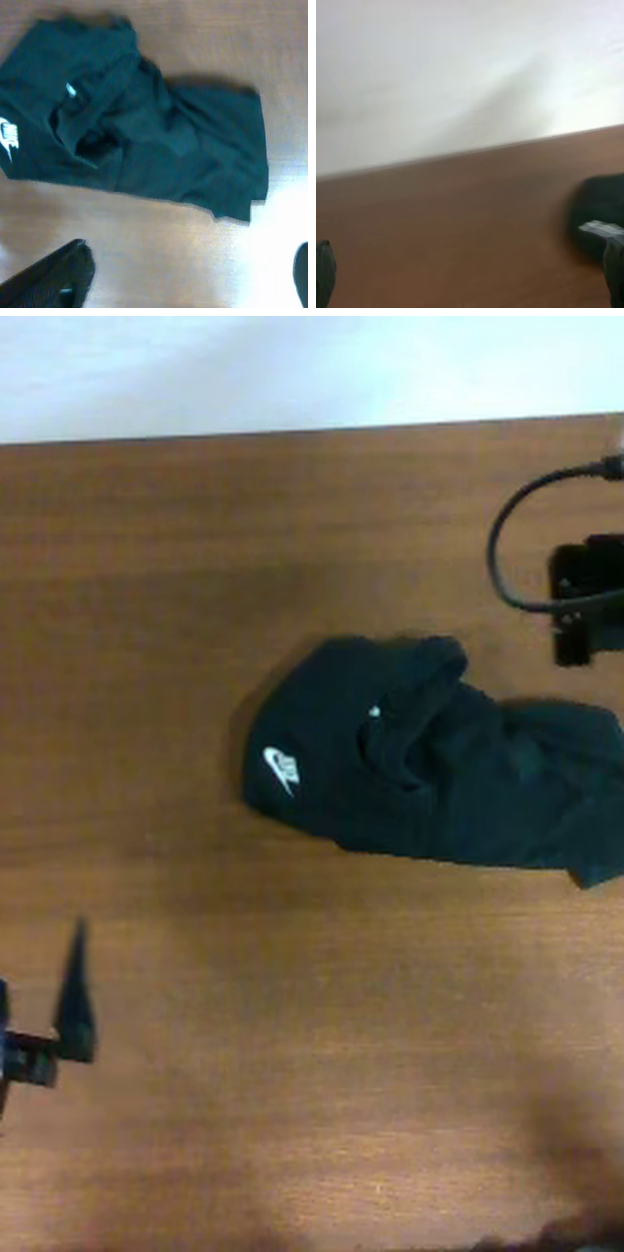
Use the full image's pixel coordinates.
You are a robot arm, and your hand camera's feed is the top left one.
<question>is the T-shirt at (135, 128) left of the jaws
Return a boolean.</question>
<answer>True</answer>
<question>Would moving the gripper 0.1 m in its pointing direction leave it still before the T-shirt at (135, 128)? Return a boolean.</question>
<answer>True</answer>
